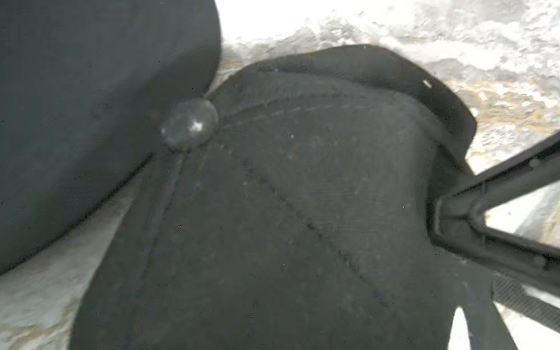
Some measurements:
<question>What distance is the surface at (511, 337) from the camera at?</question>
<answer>18.2 centimeters</answer>
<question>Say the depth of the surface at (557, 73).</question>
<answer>20.8 centimeters</answer>
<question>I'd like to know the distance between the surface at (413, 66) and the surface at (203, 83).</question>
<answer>9.4 centimeters</answer>
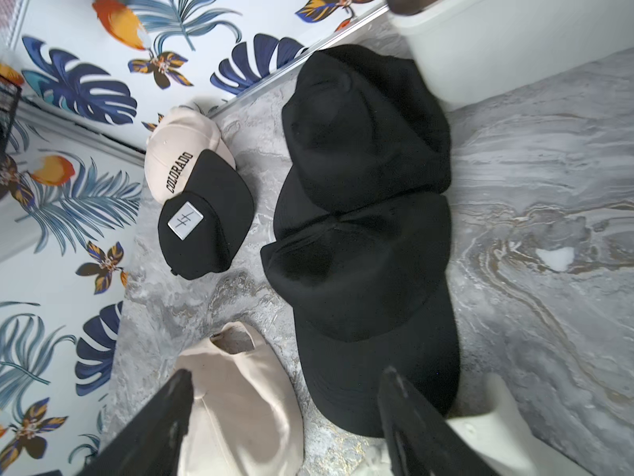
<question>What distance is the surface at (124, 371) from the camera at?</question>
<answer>55.6 centimeters</answer>
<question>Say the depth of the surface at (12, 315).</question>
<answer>49.5 centimeters</answer>
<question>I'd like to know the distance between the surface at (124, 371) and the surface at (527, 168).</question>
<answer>76.3 centimeters</answer>
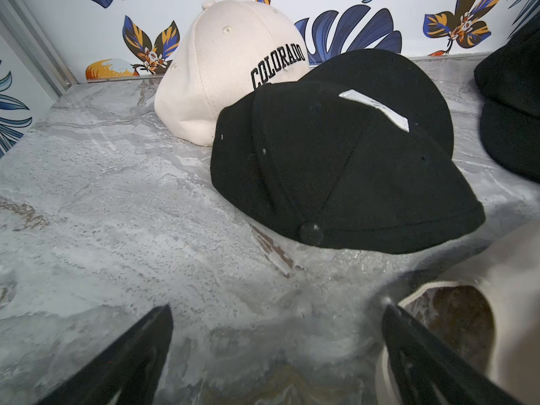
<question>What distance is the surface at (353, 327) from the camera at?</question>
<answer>14.2 centimeters</answer>
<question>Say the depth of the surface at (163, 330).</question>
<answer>9.5 centimeters</answer>
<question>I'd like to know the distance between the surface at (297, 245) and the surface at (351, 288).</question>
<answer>4.6 centimeters</answer>
